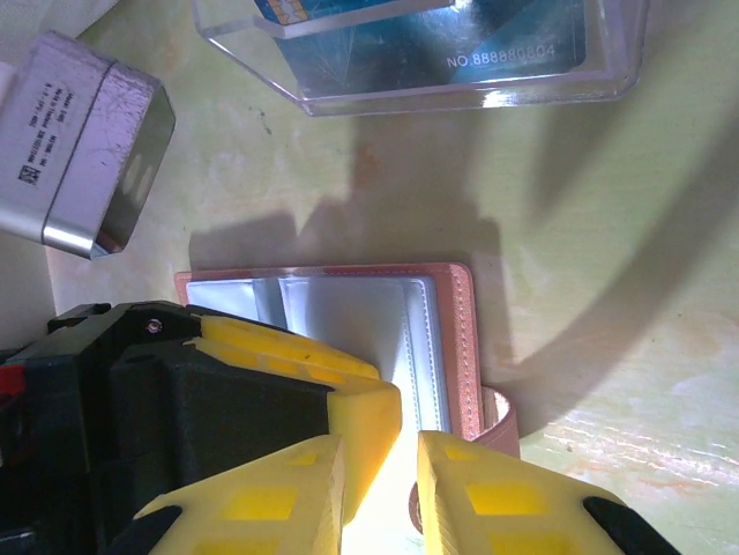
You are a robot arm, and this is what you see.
Which is the far one, the surface at (475, 219) or the teal card seen at (462, 46)? Answer in JSON.
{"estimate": "surface at (475, 219)"}
How much distance separates the camera from the open card holder seen at (346, 306) (centimeters)? Answer in JSON.
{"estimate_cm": 16.1}
Checking: how far is the surface at (83, 204) from my camera right now (centimeters)? Answer in JSON.
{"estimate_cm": 9.8}
How far from the camera would you say the surface at (140, 383) is (centimeters)? Answer in JSON.
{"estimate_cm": 9.7}
Which one's further back, the surface at (53, 252) or the surface at (113, 510)? Answer in JSON.
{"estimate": "surface at (53, 252)"}
